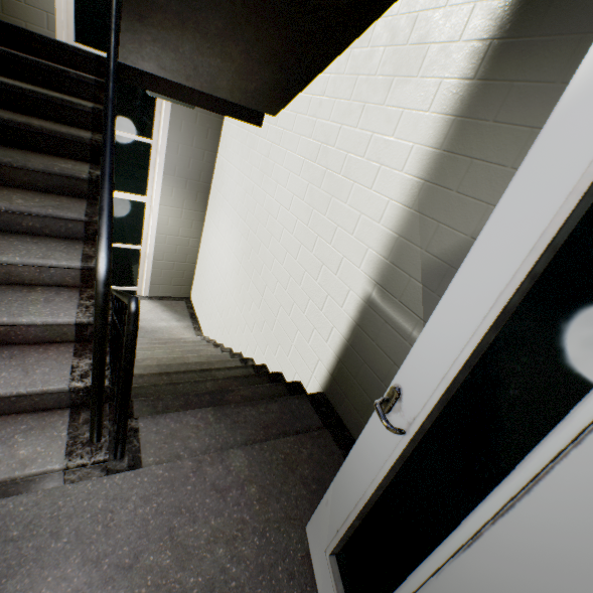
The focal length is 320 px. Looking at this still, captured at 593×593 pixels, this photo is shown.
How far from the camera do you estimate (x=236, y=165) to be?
4447mm

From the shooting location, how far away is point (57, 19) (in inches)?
144

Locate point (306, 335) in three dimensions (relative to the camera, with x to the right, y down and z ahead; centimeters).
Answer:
(9, 34, 281)

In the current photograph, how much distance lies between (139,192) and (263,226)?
2.80 metres

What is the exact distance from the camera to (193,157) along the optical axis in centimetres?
507

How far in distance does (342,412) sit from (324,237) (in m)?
1.36

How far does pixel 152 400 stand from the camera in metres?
2.21

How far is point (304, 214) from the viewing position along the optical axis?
290cm

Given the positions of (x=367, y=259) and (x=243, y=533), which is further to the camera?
(x=367, y=259)

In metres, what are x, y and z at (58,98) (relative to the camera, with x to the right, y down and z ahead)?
(-1.70, -1.42, 2.27)

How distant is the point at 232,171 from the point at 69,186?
2.75 m

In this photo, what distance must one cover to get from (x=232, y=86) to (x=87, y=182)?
5.45 ft

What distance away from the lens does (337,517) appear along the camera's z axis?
4.53 ft

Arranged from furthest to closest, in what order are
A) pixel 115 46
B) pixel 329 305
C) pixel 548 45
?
pixel 329 305 > pixel 115 46 > pixel 548 45

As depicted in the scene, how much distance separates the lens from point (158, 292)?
6.04 meters

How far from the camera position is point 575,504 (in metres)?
0.63

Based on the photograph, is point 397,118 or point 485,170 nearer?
point 485,170

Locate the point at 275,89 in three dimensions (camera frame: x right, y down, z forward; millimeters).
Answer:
(-198, -1934, 2989)

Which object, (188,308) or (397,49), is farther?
(188,308)

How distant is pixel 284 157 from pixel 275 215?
584 millimetres

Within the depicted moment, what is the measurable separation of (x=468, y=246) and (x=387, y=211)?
0.61 metres

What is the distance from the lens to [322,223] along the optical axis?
8.73ft

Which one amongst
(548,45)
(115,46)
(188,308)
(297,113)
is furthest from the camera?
(188,308)
